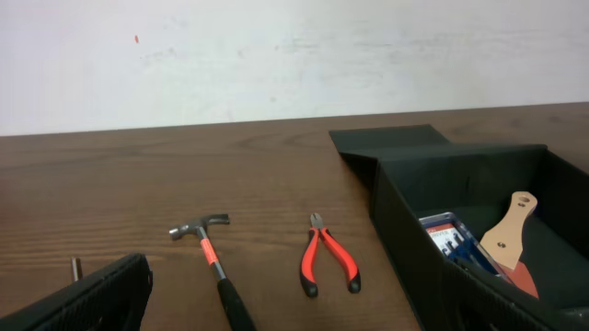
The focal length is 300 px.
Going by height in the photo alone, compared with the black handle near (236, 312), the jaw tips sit higher.
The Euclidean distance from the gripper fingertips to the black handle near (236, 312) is 187 mm.
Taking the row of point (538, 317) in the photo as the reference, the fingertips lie above it.
